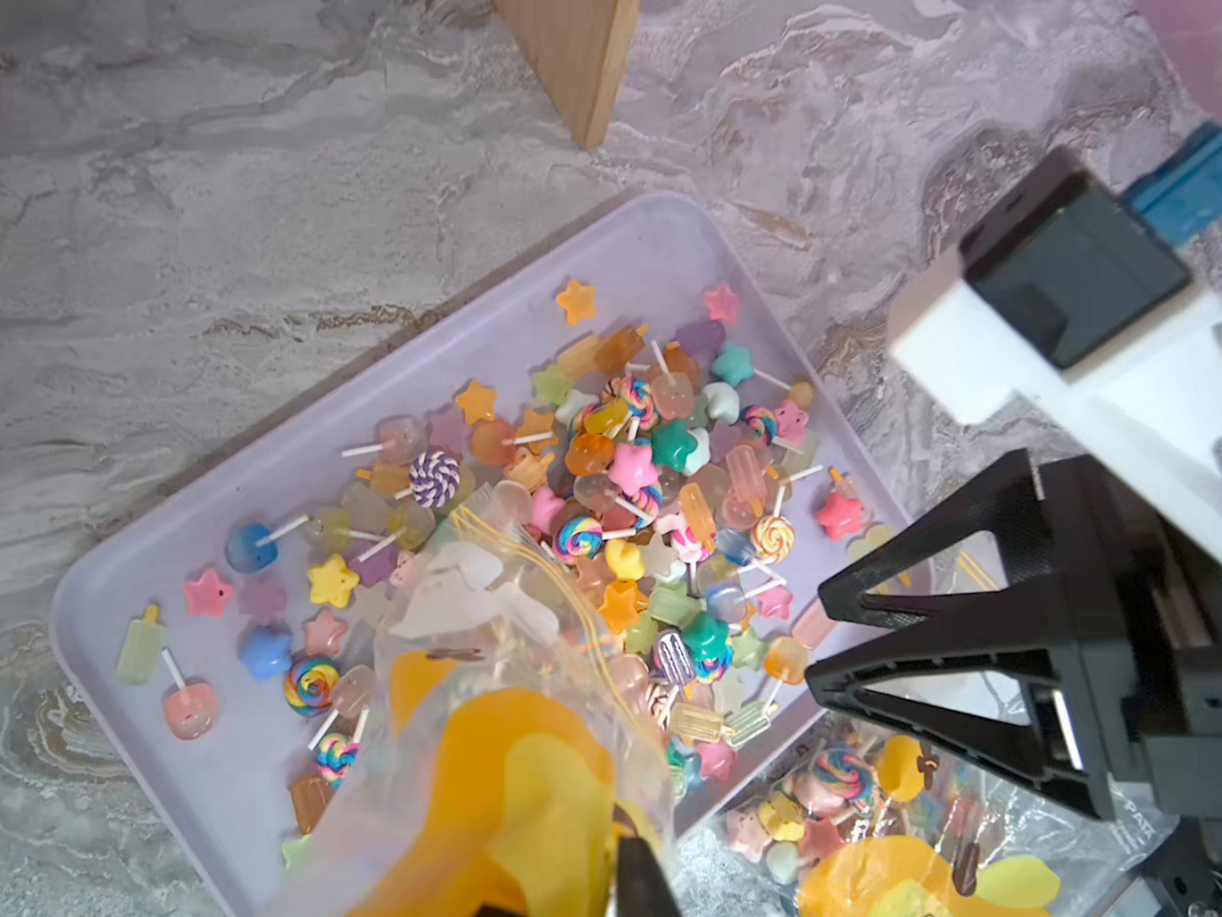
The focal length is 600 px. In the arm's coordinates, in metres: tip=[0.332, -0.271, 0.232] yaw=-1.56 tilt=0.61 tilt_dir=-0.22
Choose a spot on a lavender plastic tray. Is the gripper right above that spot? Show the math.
Lavender plastic tray: at (173, 577)
Spot straight below the gripper: (578, 866)
Error right in the picture ≈ -0.159 m
Error up in the picture ≈ 0.052 m
Picture right, in the arm's axes = (cos(yaw), sin(yaw)) = (cos(-1.56), sin(-1.56)) = (0.011, -1.000)
Picture up, in the arm's axes = (-sin(yaw), cos(yaw)) = (1.000, 0.011)
Move = error right × picture right + error up × picture up = -0.159 × (0.011, -1.000) + 0.052 × (1.000, 0.011) = (0.050, 0.160) m
New position = tip + move = (0.332, -0.271) + (0.050, 0.160) = (0.382, -0.111) m
Distance to move = √(0.050² + 0.160²) = 0.168 m
Lined up (within 0.02 m)? 0.168 ≥ 0.02, so no
